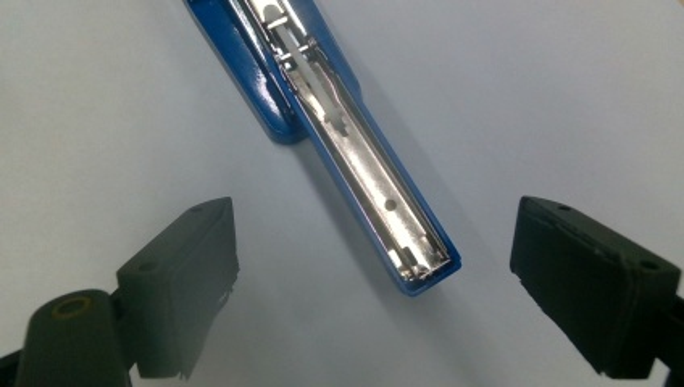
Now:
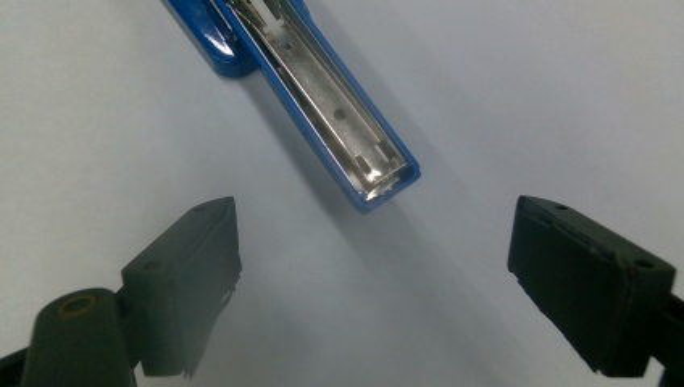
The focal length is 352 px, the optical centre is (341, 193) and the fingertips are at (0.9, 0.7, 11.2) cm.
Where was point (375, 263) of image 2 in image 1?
[410, 332]
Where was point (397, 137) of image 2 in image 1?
[445, 234]
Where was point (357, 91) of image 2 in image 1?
[410, 186]
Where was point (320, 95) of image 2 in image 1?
[371, 184]
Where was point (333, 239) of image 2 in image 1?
[372, 306]
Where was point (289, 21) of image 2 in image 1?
[348, 111]
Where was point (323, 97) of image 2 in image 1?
[374, 186]
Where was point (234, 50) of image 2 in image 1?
[289, 123]
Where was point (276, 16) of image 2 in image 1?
[335, 105]
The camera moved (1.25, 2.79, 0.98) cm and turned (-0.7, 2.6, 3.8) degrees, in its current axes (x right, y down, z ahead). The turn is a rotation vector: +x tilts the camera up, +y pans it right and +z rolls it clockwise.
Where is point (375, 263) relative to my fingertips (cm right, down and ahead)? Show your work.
In image 1: (410, 332)
Lens distortion: small
Without the rotation = (410, 332) rotated by (0.7, -2.6, -3.8) degrees = (402, 322)
Shift in y = 322 - 263 = 59 px
Pixels from centre = 322 - 193 = 129 px
Depth = (focal length * move down - pixels from centre * move ahead) / shift = (352 * 2.79 - 129 * 0.98) / 59 = (982.08 - 126.42) / 59 = 855.66 / 59 = 14.5 cm
Right of the camera = (x - centre x) * depth / focal length = (375 - 341) * 14.5 / 352 = 1.4 cm
Down from the camera = (y - centre y) * depth / focal length = (263 - 193) * 14.5 / 352 = 2.9 cm
From the fingertips = (right, down, depth) - fingertips = (1.4, 2.9, 14.5) - (0.9, 0.7, 11.2) = (0.5, 2.2, 3.3) cm
Is that point where the fingertips would close? no
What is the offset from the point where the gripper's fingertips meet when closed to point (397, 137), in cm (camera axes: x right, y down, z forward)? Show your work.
In image 1: (445, 234)
Lens distortion: small
Without the rotation = (445, 234) rotated by (0.7, -2.6, -3.8) degrees = (430, 223)
Shift in y = 223 - 137 = 86 px
Pixels from centre = 223 - 193 = 30 px
Depth = (focal length * move down - pixels from centre * move ahead) / shift = (352 * 2.79 - 30 * 0.98) / 86 = (982.08 - 29.4) / 86 = 952.68 / 86 = 11.1 cm
Right of the camera = (x - centre x) * depth / focal length = (397 - 341) * 11.1 / 352 = 1.8 cm
Down from the camera = (y - centre y) * depth / focal length = (137 - 193) * 11.1 / 352 = -1.8 cm
From the fingertips = (right, down, depth) - fingertips = (1.8, -1.8, 11.1) - (0.9, 0.7, 11.2) = (0.9, -2.5, -0.1) cm
Is that point where the fingertips would close? no
